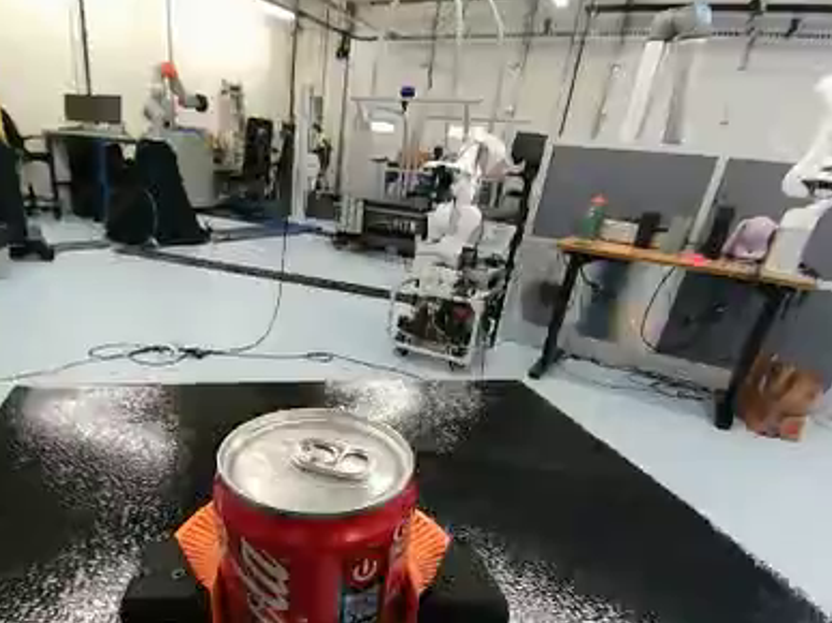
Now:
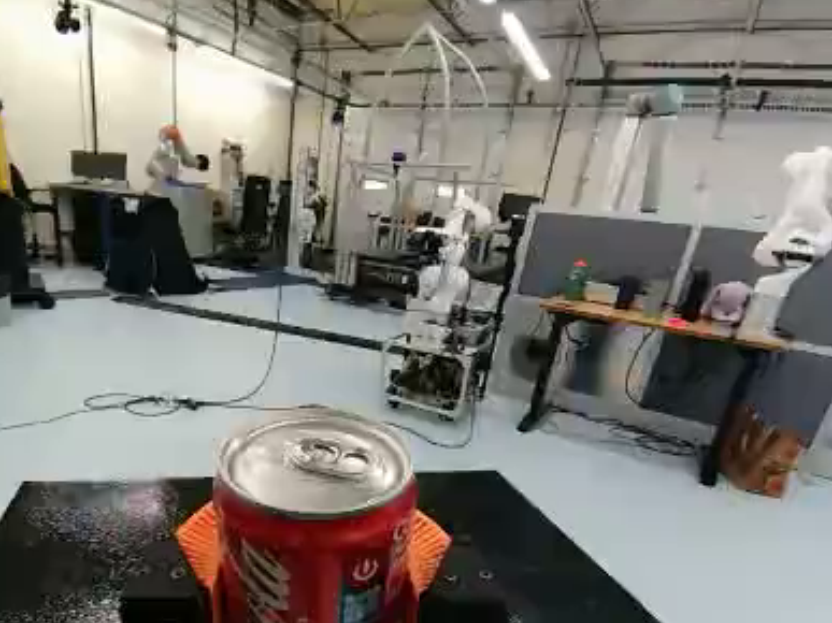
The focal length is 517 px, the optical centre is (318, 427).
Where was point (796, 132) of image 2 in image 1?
[828, 61]
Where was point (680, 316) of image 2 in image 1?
[701, 255]
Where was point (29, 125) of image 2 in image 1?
[18, 66]
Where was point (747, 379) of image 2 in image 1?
[768, 320]
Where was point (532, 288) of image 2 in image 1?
[546, 230]
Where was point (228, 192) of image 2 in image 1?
[229, 137]
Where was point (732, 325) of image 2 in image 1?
[755, 262]
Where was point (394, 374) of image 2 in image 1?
[402, 321]
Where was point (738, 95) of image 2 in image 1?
[767, 22]
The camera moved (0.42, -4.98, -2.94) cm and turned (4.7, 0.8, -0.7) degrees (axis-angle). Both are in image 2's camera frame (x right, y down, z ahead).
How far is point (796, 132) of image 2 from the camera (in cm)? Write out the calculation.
Same point in image 1: (828, 61)
Lens distortion: too large to triangulate
Depth by eye ≈ 538.7 cm
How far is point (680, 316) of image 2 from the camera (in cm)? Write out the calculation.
Same point in image 1: (701, 255)
Lens distortion: small
Without the rotation = (701, 255) rotated by (-4.7, -0.8, 0.7) degrees = (683, 307)
Parallax in y = 307 − 316 = -9 px, too small to triangulate
Depth by eye ≈ 271.7 cm
